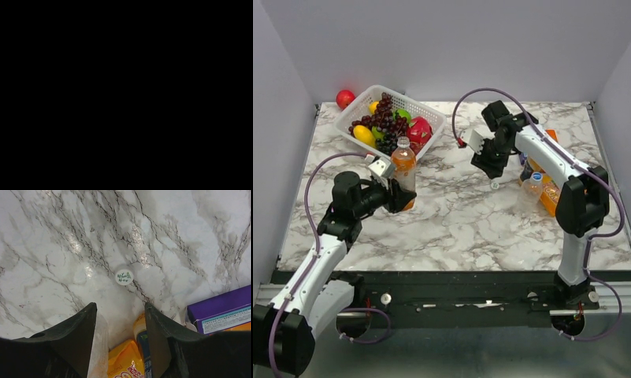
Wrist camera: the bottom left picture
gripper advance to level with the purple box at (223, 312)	5 centimeters
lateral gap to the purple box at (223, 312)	right 17 centimeters
